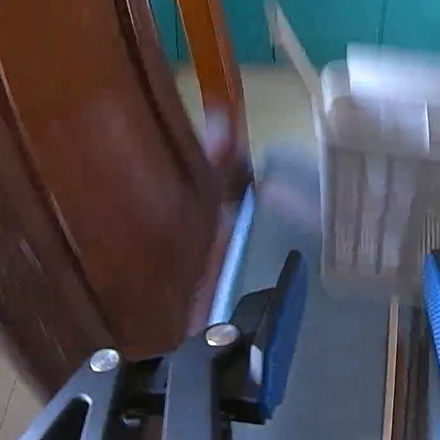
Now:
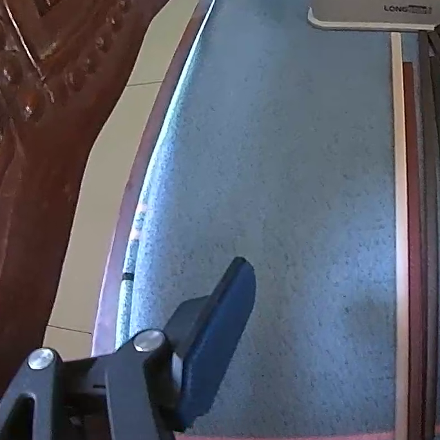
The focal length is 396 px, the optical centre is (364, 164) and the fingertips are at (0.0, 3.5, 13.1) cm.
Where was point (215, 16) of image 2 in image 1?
[240, 268]
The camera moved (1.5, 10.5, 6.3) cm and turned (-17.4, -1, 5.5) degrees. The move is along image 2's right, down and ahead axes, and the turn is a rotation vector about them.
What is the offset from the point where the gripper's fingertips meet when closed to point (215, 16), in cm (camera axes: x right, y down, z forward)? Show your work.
Same point in image 1: (240, 268)
Lens distortion: too large to triangulate
Depth by eye ≈ 23.6 cm
Right of the camera ≈ -9.9 cm
Down from the camera ≈ -9.8 cm
From the fingertips = (right, down, depth) − fingertips = (-9.9, -9.8, 23.6) − (0.0, 3.5, 13.1) = (-9.9, -13.3, 10.5) cm
Between the fingers? no
